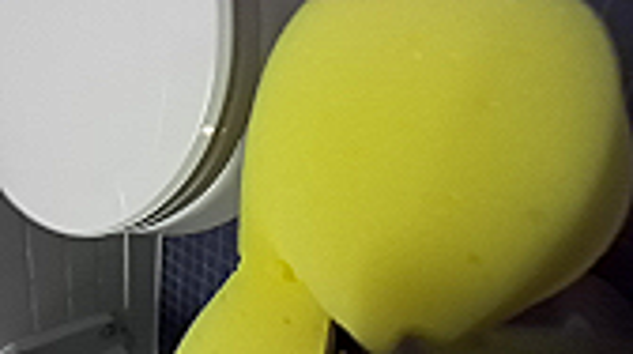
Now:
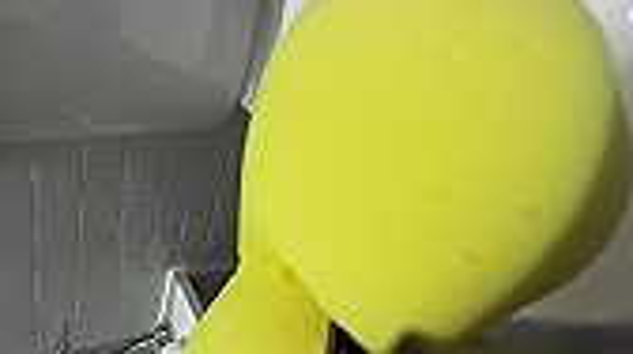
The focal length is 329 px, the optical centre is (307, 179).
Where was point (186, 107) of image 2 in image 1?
out of view
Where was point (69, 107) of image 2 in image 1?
out of view
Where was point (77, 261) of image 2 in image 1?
out of view
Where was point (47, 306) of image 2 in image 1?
out of view
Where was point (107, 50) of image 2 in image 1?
out of view
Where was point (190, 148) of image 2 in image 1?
out of view
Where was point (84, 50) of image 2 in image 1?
out of view
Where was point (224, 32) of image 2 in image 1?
out of view
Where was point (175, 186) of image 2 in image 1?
out of view
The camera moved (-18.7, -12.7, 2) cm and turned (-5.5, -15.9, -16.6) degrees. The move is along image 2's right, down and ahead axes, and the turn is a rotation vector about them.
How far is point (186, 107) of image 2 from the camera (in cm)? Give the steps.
In image 1: out of view, so can't triangulate
Depth by eye ≈ 53.7 cm
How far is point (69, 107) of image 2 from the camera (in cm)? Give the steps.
In image 1: out of view, so can't triangulate
Depth by eye ≈ 45.0 cm
